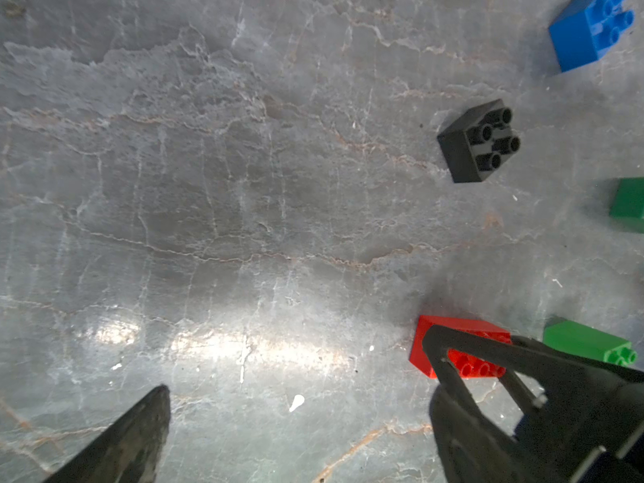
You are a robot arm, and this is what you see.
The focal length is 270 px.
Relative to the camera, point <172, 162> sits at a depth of 11.5 centimeters.
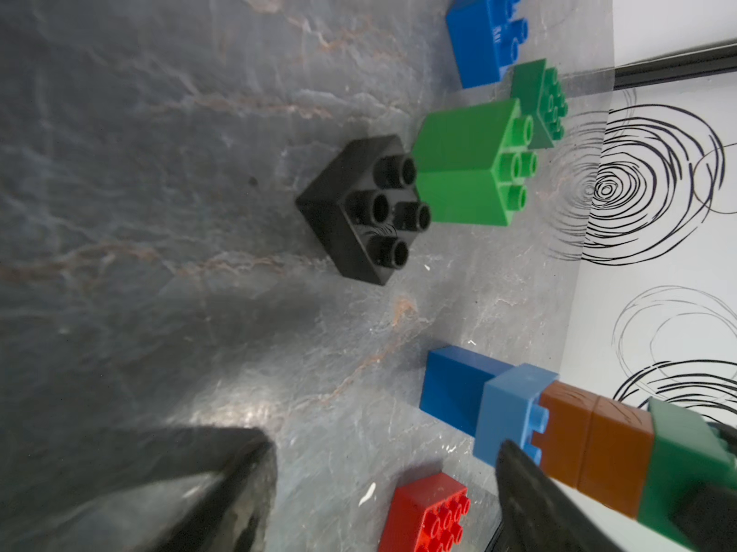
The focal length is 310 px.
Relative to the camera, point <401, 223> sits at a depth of 10.0 centimeters.
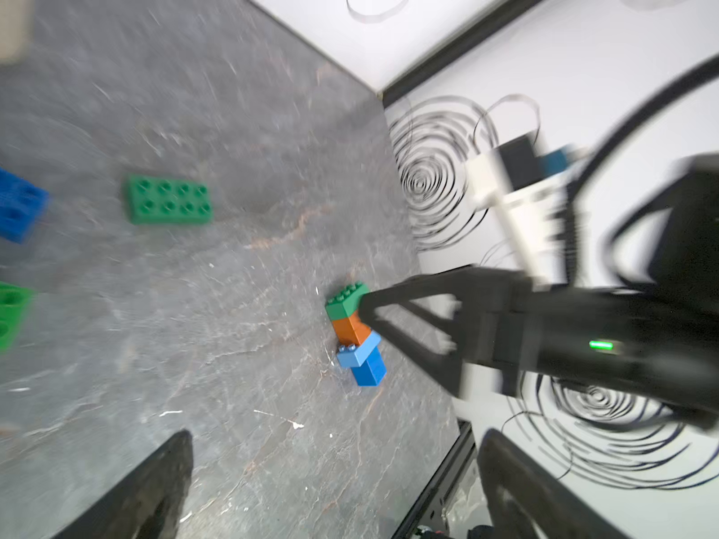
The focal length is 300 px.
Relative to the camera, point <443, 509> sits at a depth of 50.3 centimeters.
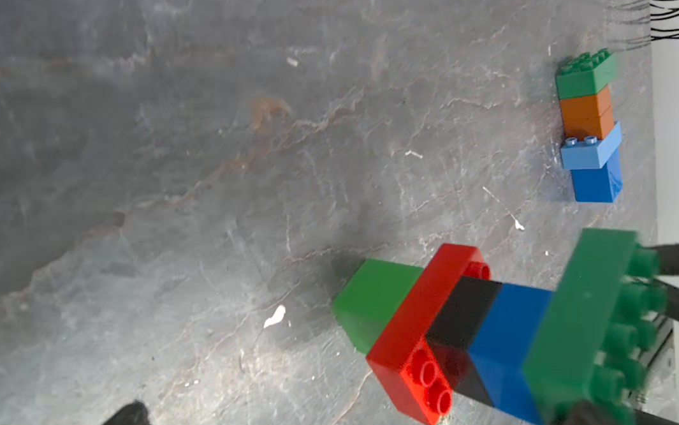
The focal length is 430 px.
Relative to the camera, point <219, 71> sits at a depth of 16.6 centimeters.
